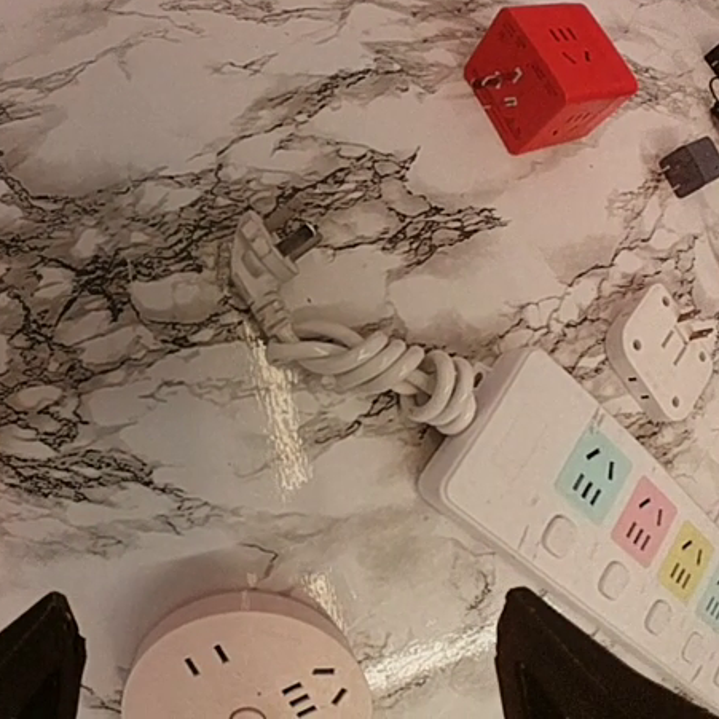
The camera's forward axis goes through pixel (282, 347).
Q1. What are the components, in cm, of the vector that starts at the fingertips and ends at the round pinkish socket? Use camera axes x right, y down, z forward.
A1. (-1.7, 6.8, 8.7)

